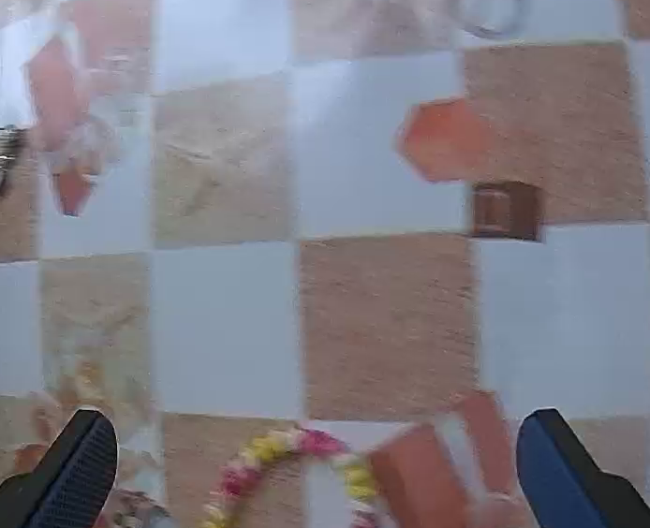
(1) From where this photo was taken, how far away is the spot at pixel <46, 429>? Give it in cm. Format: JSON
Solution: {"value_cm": 24.5}
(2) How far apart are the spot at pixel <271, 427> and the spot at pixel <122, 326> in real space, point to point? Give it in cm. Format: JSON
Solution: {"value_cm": 7.8}
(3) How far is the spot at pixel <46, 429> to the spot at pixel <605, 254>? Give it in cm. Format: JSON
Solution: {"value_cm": 25.2}
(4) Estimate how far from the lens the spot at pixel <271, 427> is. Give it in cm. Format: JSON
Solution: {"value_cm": 21.3}
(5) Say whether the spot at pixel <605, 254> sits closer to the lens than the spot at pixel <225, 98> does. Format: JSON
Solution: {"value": true}
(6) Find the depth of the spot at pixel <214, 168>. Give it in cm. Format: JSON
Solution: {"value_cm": 22.4}
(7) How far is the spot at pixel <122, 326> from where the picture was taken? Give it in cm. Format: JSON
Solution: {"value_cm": 23.4}
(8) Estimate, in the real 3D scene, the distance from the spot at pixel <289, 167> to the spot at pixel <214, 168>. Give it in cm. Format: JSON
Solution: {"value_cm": 3.2}
